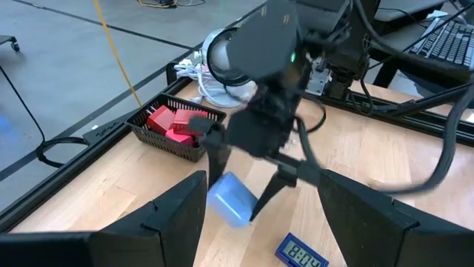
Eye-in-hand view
The red block near column 160, row 119 sits 45.5 cm from the camera.
Only counting the approach direction, the blue rectangle near column 304, row 251 is forward of the fingertip plane by 15.7 cm.
The approach depth from the fingertips to the basket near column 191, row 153 is about 28.3 cm.
The lateral move that lines the hand up with the blue rectangle near column 304, row 251 is 7.8 cm right.
